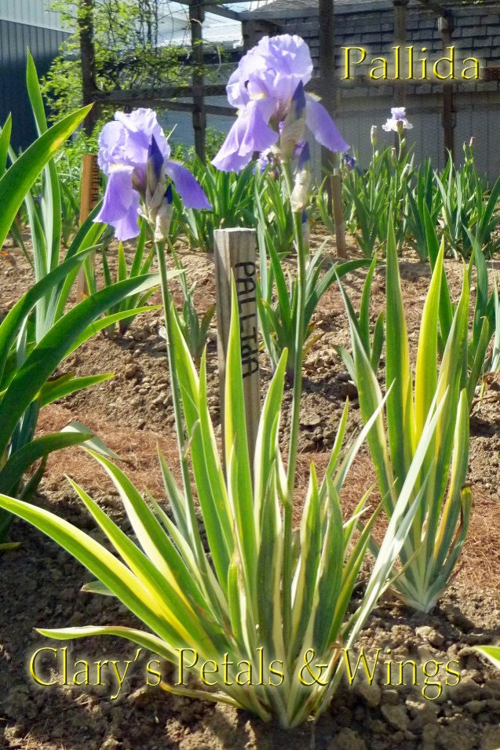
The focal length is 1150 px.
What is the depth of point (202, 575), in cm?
106.3
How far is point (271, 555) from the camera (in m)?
1.013
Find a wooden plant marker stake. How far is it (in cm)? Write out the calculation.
Position in the image: (246, 294)
Edges: (232, 231), (251, 464)
Apparent size = √((251 − 232)² + (464 − 231)²) = 234 px
Actual size ≈ 25.8 cm
Depth = focal length × actual size / apparent size = 1150 × 25.8 / 234 = 126.8 cm
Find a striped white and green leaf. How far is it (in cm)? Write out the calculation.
Position in the image: (412, 423)
Edges: (390, 228), (431, 608)
Apparent size = √((431 − 390)² + (608 − 228)²) = 382 px
Actual size ≈ 40.8 cm
Depth = focal length × actual size / apparent size = 1150 × 40.8 / 382 = 122.8 cm
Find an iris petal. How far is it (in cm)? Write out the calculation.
Position in the image: (247, 136)
Edges: (223, 170), (274, 99)
Apparent size = √((274 − 223)² + (170 − 99)²) = 87 px
Actual size ≈ 7.1 cm
Depth = focal length × actual size / apparent size = 1150 × 7.1 / 87 = 93.9 cm
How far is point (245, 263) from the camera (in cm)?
126.6
